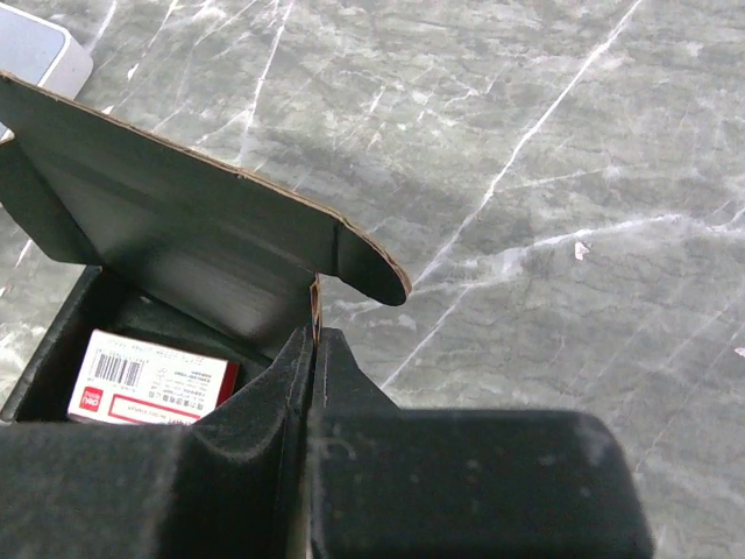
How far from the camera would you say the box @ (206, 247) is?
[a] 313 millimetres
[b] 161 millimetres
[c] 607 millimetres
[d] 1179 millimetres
b
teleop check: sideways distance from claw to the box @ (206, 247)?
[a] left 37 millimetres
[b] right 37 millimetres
a
